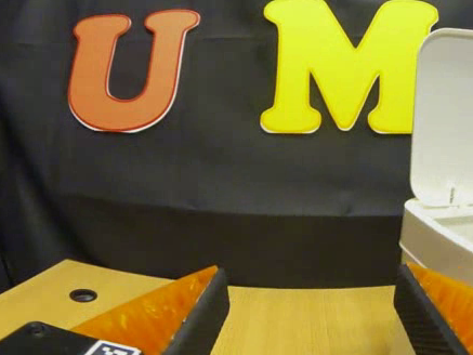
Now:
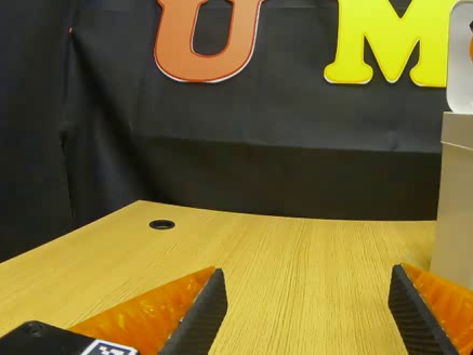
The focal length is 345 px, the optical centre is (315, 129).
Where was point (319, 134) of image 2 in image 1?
[256, 196]
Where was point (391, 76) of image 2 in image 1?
[344, 122]
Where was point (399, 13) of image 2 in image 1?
[354, 41]
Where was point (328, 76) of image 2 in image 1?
[265, 124]
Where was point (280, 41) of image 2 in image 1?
[209, 80]
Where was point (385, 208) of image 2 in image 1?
[341, 278]
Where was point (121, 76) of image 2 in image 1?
[36, 123]
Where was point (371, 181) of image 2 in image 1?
[322, 249]
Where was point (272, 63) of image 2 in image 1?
[198, 108]
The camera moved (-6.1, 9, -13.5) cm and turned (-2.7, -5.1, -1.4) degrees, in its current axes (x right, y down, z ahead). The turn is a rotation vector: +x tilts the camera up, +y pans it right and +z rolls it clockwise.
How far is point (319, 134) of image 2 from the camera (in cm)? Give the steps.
Match in image 1: (256, 196)
Lens distortion: too large to triangulate
Depth ≈ 72.8 cm
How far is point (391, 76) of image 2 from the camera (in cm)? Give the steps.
Match in image 1: (344, 122)
Lens distortion: too large to triangulate
Depth ≈ 73.7 cm
